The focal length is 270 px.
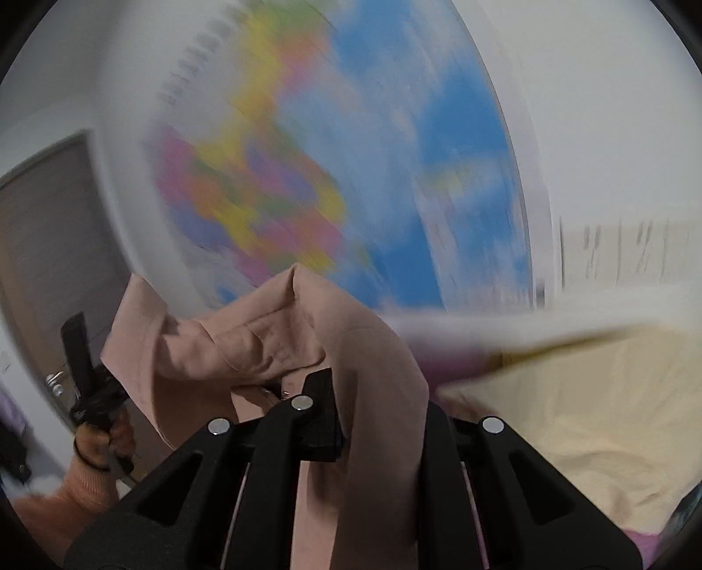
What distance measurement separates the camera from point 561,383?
0.750 ft

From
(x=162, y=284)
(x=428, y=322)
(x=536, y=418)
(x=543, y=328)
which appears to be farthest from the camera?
(x=162, y=284)

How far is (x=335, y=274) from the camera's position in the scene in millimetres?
466

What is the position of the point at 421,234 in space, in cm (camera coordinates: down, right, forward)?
(-6.5, 9.3, 34.9)

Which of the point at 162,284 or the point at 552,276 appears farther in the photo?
the point at 162,284

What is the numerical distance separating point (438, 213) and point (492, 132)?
0.410ft

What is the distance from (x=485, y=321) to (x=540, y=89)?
0.328 meters

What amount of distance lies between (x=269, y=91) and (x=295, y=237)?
0.859 ft

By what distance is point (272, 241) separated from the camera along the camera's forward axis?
502 millimetres

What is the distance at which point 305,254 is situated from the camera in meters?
0.476

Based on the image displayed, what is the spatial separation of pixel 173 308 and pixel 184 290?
364mm

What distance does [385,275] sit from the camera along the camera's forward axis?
41.6cm

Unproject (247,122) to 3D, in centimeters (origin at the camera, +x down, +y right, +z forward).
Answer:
(-28.0, -18.2, 38.5)

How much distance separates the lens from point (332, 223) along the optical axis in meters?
0.411

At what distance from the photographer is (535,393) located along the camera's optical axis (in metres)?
0.240

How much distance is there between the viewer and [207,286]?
0.774 meters
